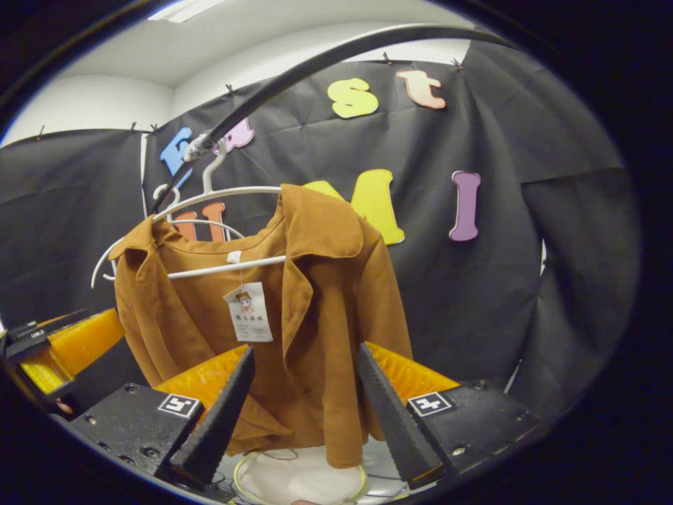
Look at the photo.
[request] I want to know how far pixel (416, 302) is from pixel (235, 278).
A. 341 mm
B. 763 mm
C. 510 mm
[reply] B. 763 mm
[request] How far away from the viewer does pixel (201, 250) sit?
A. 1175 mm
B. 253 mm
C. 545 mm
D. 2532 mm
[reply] B. 253 mm
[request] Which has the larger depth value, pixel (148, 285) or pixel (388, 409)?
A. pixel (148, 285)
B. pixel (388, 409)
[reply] A. pixel (148, 285)
